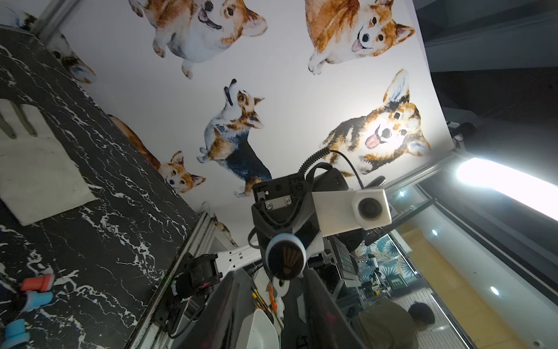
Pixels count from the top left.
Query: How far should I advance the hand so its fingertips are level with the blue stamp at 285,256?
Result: 3.9 centimetres.
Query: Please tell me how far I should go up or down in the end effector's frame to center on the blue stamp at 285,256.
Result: Down: 3.0 centimetres.
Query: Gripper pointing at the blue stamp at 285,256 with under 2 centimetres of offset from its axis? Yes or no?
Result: No.
